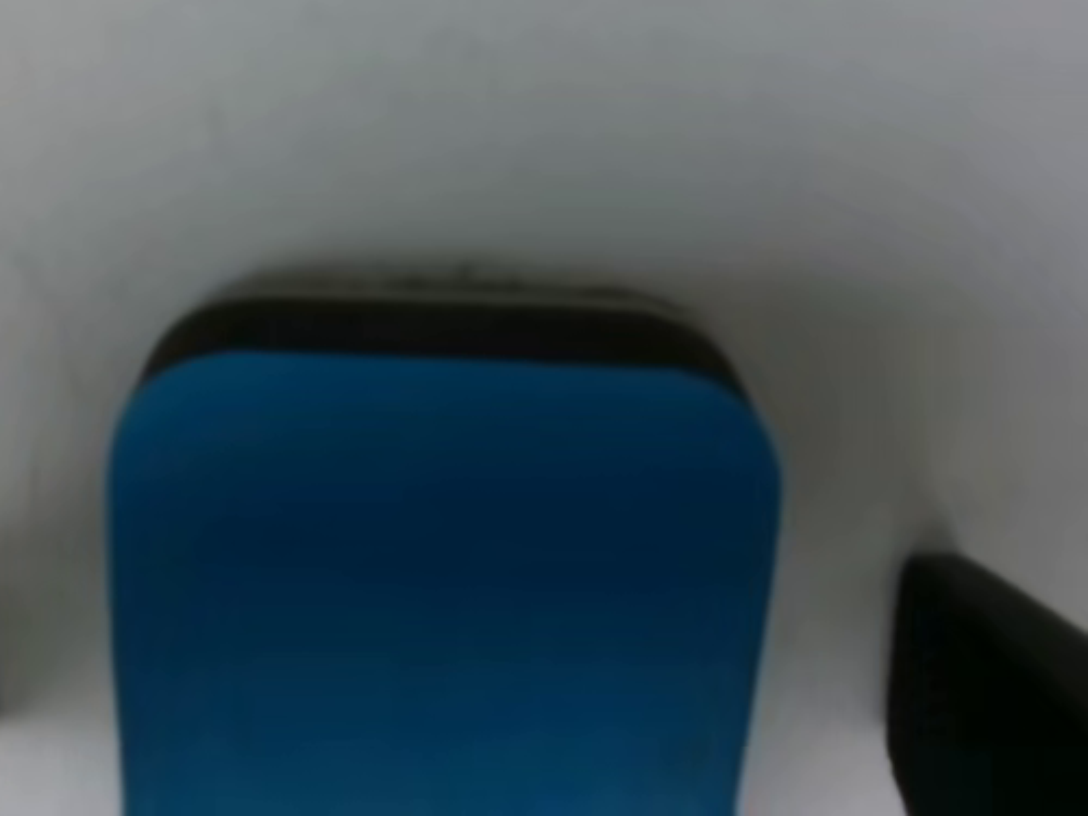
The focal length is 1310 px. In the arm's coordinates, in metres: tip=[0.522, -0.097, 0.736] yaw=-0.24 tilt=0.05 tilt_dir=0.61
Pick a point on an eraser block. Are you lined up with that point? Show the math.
Eraser block: at (447, 579)
Where the gripper would land: (441, 640)
Gap right in the picture ≈ -0.001 m
Gap up in the picture ≈ 0.016 m
Picture right, in the arm's axes = (cos(yaw), sin(yaw)) = (cos(-0.24), sin(-0.24)) = (0.971, -0.238)
Picture up, in the arm's axes = (-sin(yaw), cos(yaw)) = (0.238, 0.971)
Move = gap right × picture right + gap up × picture up = -0.001 × (0.971, -0.238) + 0.016 × (0.238, 0.971) = (0.003, 0.016) m
Goal = tip + move = (0.522, -0.097) + (0.003, 0.016) = (0.525, -0.081) m
Distance to move = √(0.003² + 0.016²) = 0.016 m
Lined up (within 0.02 m)? 0.016 < 0.02, so yes
